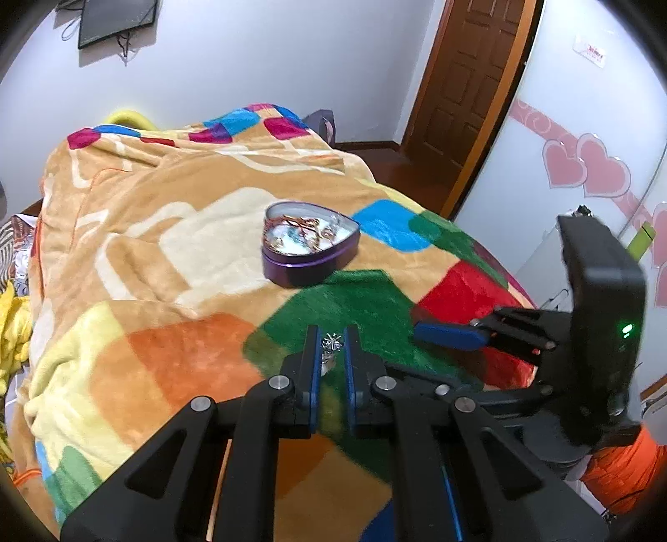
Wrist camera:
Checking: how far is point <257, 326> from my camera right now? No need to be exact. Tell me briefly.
Point <257, 326> sits 19 cm from the camera.

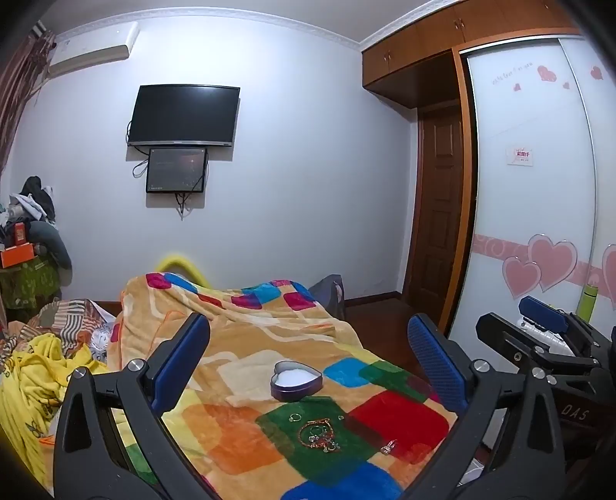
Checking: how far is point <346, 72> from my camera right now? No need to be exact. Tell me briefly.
Point <346, 72> sits 162 cm from the camera.

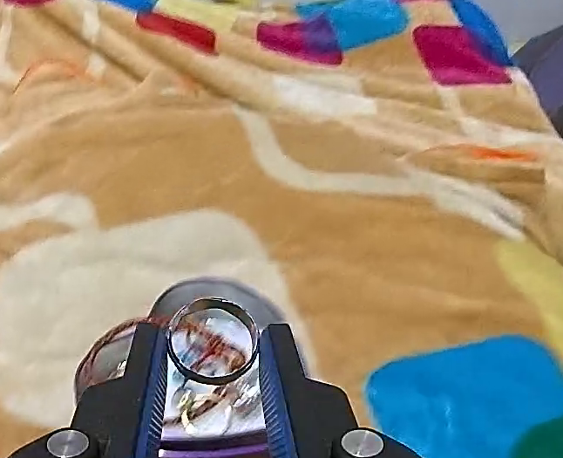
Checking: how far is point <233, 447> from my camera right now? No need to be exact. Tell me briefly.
Point <233, 447> sits 19 cm from the camera.

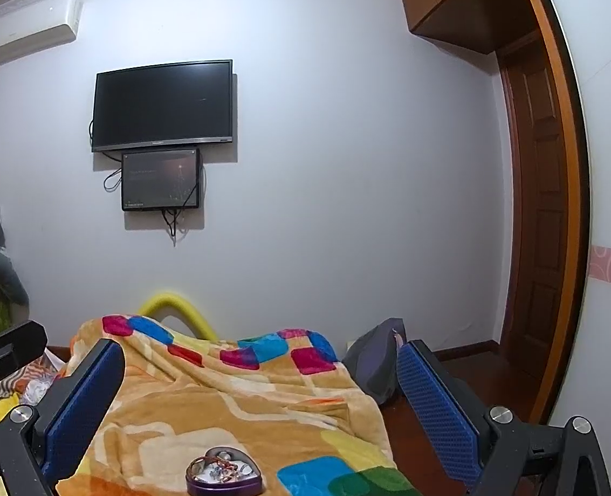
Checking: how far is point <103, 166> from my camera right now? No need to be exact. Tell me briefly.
Point <103, 166> sits 142 cm from the camera.

